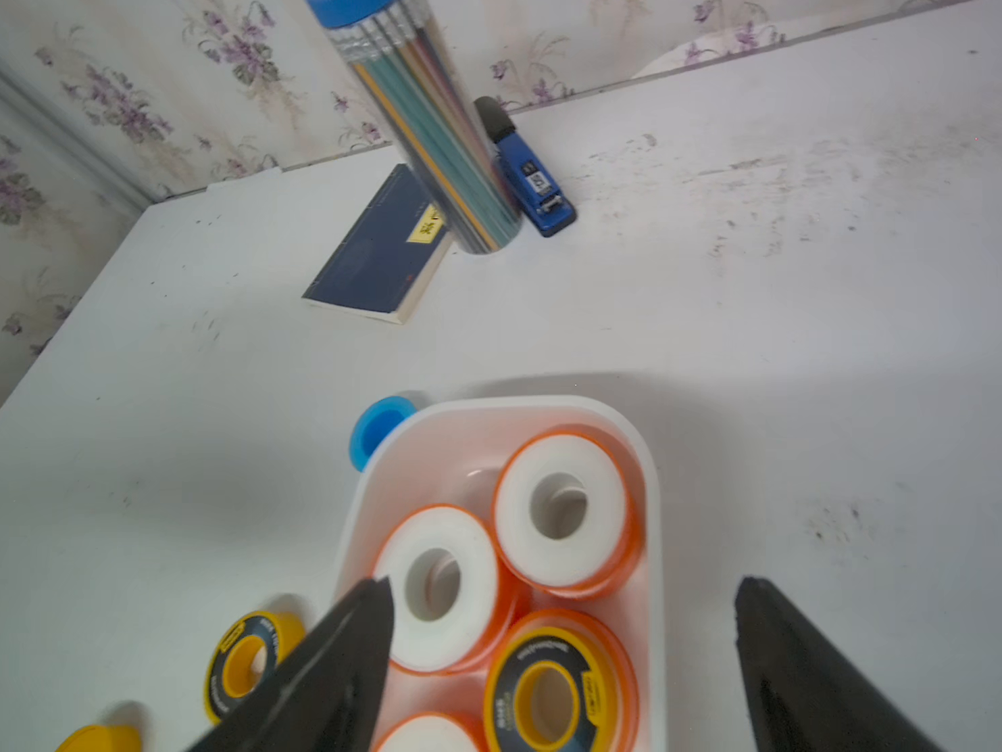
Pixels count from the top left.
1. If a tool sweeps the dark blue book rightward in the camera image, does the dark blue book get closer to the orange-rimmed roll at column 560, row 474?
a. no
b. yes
b
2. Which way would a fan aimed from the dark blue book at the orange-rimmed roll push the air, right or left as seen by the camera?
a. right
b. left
a
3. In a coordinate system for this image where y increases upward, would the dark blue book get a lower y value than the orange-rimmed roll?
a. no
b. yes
a
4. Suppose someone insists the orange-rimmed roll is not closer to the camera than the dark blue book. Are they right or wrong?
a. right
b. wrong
b
